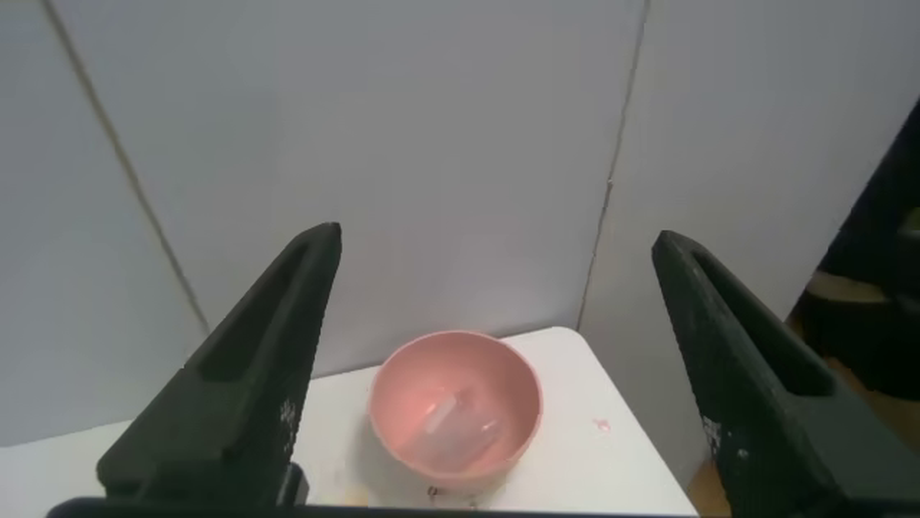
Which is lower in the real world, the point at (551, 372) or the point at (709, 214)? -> the point at (551, 372)
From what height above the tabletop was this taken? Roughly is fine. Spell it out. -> four hundred nine millimetres
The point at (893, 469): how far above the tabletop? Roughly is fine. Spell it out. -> three hundred forty-six millimetres
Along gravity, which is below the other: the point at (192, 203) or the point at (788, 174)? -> the point at (788, 174)
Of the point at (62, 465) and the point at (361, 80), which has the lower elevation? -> the point at (62, 465)
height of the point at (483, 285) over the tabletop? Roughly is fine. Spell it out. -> eighty millimetres
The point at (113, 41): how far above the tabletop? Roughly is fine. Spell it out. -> three hundred thirty-eight millimetres
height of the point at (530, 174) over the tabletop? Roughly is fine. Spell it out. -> two hundred four millimetres
